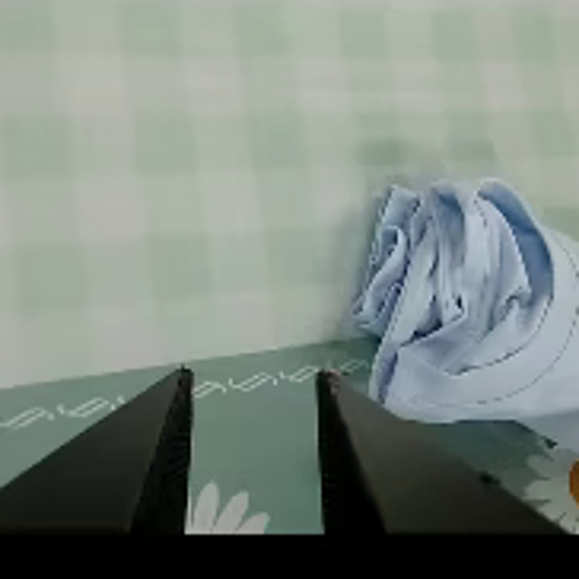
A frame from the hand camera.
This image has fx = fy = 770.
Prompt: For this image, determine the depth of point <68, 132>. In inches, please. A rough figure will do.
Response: 17 in.

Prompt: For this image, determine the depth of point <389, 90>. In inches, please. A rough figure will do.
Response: 21 in.

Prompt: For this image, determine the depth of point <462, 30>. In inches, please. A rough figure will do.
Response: 23 in.

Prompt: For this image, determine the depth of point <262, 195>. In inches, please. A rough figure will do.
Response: 19 in.

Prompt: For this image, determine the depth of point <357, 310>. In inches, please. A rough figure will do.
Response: 20 in.

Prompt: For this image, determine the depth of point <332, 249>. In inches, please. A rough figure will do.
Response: 20 in.

